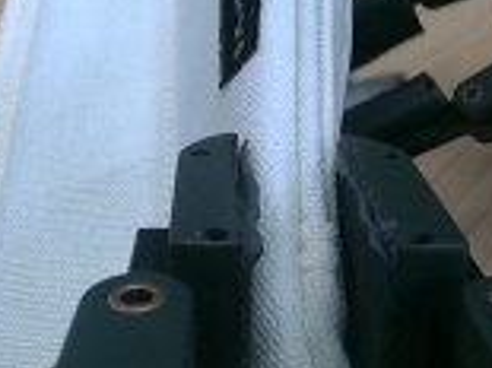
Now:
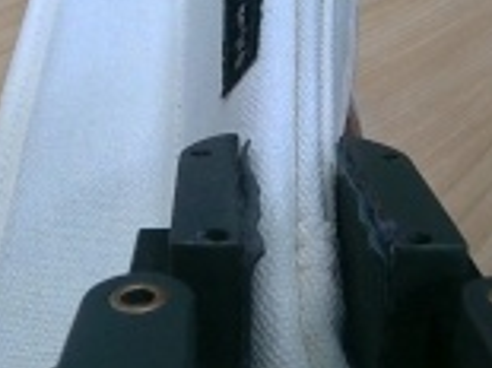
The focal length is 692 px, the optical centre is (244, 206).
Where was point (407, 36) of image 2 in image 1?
hidden
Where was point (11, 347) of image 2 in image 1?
out of view
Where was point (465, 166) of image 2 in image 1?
hidden
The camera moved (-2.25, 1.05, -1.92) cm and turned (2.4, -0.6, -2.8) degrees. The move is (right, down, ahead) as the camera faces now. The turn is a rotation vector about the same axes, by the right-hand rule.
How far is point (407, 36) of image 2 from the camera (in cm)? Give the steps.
In image 1: hidden, so can't triangulate
Depth by eye ~ 29.9 cm
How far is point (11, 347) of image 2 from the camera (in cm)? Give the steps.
In image 1: out of view, so can't triangulate
Depth by eye ~ 17.1 cm
